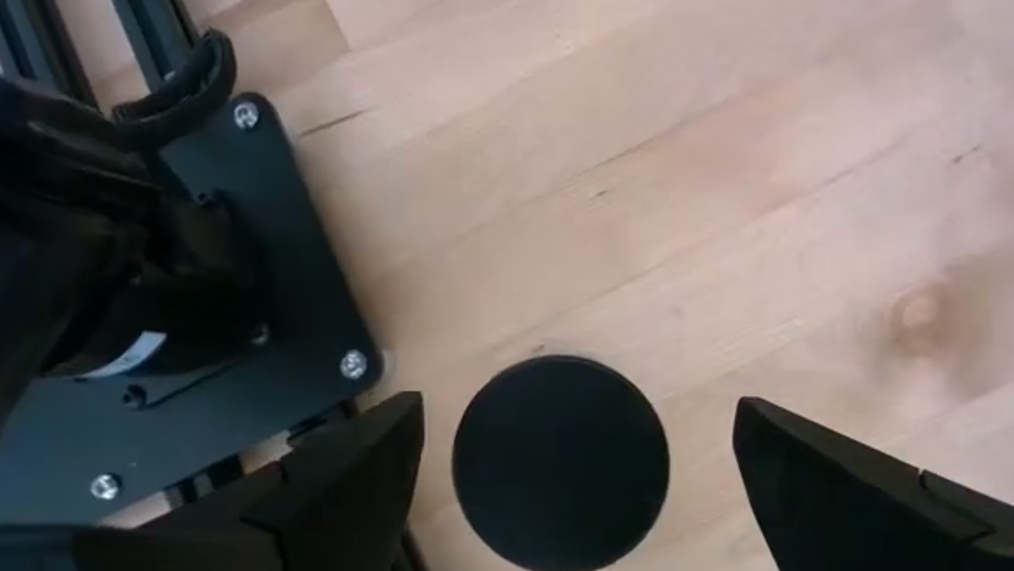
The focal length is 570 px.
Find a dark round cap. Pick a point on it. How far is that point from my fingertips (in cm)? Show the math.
Where the fingertips would meet: pixel (575, 419), depth: about 11.0 cm
Dark round cap: pixel (559, 453), depth: about 11.7 cm
Ahead = object depth - fingertip depth = 11.7 - 11.0 = 0.7 cm
Right of the fingertips: about -0.3 cm
Down from the fingertips: about 0.8 cm
Straight-line distance = sqrt(ahead^2 + right^2 + down^2) = sqrt(0.7^2 + (-0.3)^2 + 0.8^2) = 1.1 cm
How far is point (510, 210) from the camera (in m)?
0.226
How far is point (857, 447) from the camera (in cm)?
8.1
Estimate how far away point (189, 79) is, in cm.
21.7
